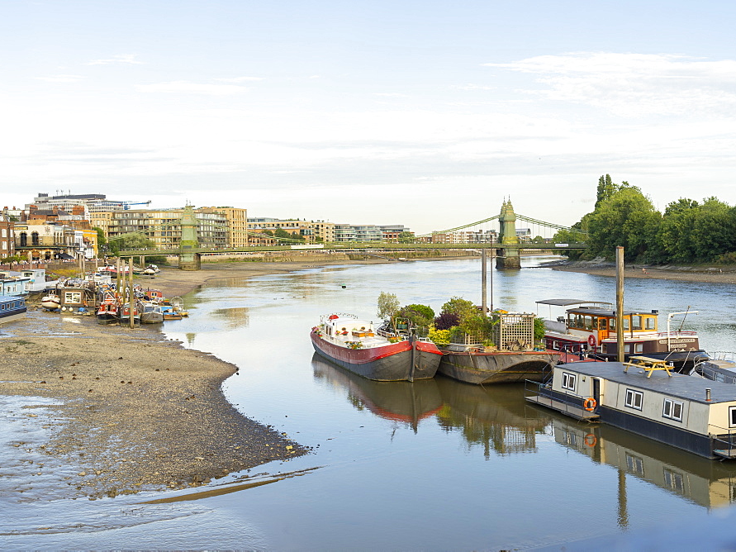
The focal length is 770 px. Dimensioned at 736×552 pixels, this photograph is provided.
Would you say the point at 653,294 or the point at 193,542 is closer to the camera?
the point at 193,542

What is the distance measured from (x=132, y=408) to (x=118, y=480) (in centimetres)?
651

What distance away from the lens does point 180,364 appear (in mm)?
33442

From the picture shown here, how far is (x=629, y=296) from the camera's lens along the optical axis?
75423 mm

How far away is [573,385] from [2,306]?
35706mm

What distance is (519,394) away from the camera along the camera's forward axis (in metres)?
30.2

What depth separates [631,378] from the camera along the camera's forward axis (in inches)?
956

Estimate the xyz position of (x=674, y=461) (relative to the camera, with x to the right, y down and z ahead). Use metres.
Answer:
(8.34, 5.05, 20.93)

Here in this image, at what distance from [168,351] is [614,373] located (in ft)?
70.9

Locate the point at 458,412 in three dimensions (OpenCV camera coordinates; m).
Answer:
(3.24, 4.88, 27.45)

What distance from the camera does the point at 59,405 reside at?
78.2 feet

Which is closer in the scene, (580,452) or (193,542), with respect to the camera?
(193,542)

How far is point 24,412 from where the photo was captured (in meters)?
22.8

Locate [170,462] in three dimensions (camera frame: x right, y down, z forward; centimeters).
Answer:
(-479, 452, 1867)

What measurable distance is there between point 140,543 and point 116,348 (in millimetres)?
23745

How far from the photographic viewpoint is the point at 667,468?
67.4ft

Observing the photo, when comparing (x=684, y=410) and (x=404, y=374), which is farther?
(x=404, y=374)

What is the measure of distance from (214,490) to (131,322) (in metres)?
35.5

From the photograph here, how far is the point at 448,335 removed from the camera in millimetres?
33560

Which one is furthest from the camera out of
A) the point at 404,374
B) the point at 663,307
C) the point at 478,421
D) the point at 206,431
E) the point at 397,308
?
the point at 663,307

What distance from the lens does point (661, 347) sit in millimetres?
32681

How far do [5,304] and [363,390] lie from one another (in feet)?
90.8

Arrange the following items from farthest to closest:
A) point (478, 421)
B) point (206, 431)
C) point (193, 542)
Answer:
1. point (478, 421)
2. point (206, 431)
3. point (193, 542)
